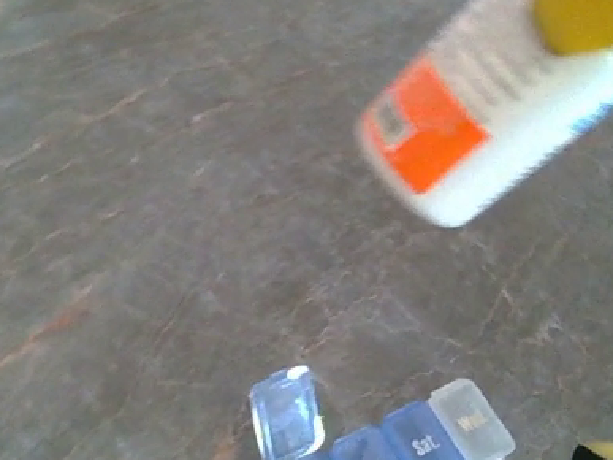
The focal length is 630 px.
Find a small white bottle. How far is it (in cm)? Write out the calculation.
Position in the image: (485, 103)
Edges: (436, 38), (555, 151)
Size in pixels = √((555 − 436)² + (151 − 38)²) = 164 px
True size ≈ 4.2 cm
Distance = focal length × true size ÷ size in pixels = 630 × 4.2 ÷ 164 = 16.1 cm
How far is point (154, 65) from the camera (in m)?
0.414
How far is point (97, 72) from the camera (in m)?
0.399
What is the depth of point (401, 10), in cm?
52.2
